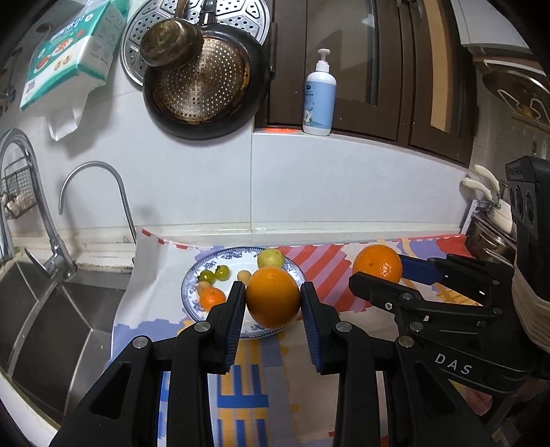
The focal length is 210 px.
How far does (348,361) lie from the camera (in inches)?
2.25

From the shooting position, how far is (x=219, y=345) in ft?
0.23

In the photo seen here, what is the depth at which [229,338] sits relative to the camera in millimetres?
74

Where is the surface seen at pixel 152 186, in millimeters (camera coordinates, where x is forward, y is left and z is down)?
(376, 245, -96)

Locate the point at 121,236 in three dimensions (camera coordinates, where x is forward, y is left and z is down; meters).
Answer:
(0.413, 0.360, 0.007)

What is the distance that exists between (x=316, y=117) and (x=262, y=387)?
0.45 metres

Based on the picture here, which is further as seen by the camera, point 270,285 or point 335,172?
point 335,172

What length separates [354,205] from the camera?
0.45 meters

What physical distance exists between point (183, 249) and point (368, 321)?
0.39 m

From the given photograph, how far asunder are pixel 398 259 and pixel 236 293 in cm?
11.9

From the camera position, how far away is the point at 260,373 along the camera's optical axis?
227mm

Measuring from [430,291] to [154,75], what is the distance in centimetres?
66.7

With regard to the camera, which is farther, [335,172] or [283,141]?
[335,172]

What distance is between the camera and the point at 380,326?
290 millimetres

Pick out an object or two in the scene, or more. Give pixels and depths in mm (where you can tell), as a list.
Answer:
- pump bottle (319, 96): 329 mm
- blue-patterned plate (191, 275): 363 mm
- steel sink (52, 327)

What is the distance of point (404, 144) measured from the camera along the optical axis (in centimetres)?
44.9

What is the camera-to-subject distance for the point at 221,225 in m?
0.44

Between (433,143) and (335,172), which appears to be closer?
(335,172)
